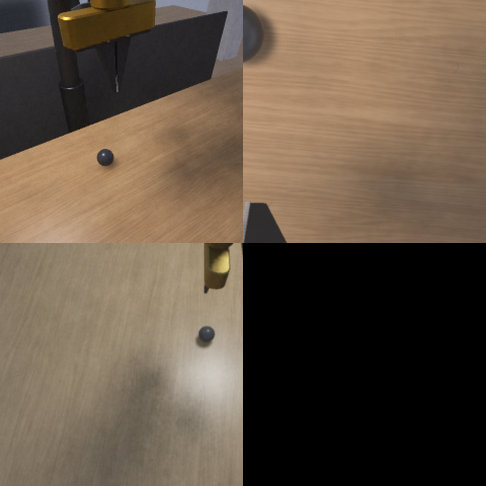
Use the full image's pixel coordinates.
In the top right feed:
Where along the depth axis is point (363, 88), counting from the camera?
1. 91.4 inches 2. 24.5 inches 3. 47.3 inches 4. 12.7 inches
-> 4
Where along the depth axis is point (327, 229), counting from the camera?
1. 13.9 inches 2. 9.3 inches
-> 1
Where along the depth axis is point (283, 59), counting from the camera?
1. 11.9 inches 2. 35.5 inches 3. 17.1 inches 4. 24.7 inches
-> 1
